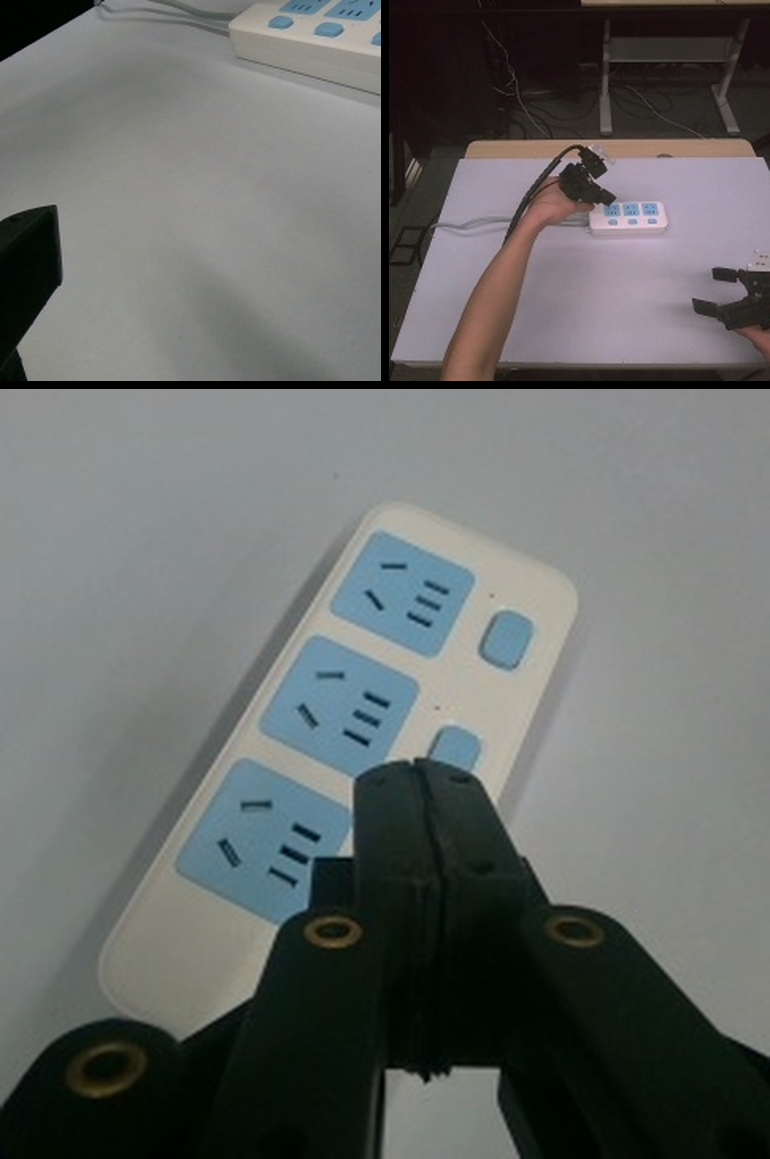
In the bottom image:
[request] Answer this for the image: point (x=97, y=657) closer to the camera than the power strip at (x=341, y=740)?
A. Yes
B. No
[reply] B.
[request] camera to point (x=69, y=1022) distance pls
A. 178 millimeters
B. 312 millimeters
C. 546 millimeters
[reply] A.
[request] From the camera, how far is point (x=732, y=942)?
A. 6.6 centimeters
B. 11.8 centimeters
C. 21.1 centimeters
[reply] C.
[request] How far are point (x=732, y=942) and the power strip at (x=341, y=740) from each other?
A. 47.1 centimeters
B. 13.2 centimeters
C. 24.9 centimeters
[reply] B.
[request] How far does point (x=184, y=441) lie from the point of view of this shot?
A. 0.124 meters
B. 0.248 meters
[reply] B.
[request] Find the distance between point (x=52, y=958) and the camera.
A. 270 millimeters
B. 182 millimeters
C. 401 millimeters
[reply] B.
